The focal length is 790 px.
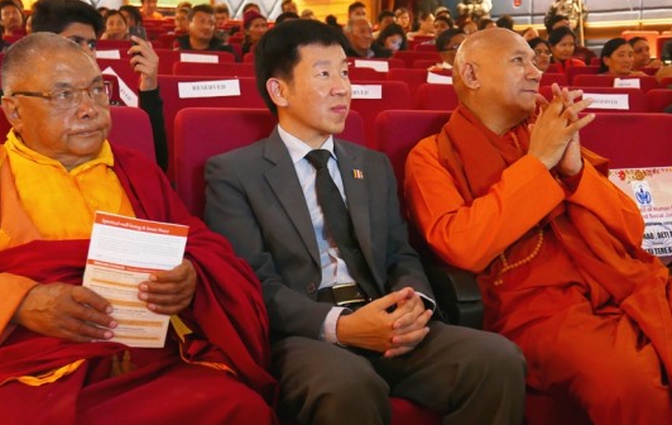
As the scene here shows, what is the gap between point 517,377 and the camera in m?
1.49

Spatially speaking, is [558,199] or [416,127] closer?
[558,199]

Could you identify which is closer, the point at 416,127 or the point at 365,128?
the point at 416,127

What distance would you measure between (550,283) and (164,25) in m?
8.57

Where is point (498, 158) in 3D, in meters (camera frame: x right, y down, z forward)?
(0.39, -0.13, 1.92)

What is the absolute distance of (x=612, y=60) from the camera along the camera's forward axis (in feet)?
18.1

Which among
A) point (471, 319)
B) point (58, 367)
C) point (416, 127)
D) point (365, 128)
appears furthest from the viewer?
point (365, 128)

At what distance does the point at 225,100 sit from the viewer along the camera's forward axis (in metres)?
2.71

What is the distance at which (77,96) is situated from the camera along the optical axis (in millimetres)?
1615

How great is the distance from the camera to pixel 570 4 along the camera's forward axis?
10720mm

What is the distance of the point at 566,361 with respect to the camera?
160 centimetres

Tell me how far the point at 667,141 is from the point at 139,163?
1.50 m

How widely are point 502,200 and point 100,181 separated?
0.86m

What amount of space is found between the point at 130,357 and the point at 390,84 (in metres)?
1.87

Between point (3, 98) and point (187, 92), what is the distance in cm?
108

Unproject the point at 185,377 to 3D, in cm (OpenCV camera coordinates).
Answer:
(-27, 29, 141)

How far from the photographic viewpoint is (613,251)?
1.82 meters

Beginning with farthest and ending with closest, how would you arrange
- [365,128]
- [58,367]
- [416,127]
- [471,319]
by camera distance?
[365,128], [416,127], [471,319], [58,367]

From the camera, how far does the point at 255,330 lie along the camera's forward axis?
150cm

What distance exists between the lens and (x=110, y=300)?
1.39 meters

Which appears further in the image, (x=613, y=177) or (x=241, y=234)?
(x=613, y=177)

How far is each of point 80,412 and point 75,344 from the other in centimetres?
15

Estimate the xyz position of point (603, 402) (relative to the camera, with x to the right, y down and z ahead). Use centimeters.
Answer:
(51, 36, 152)
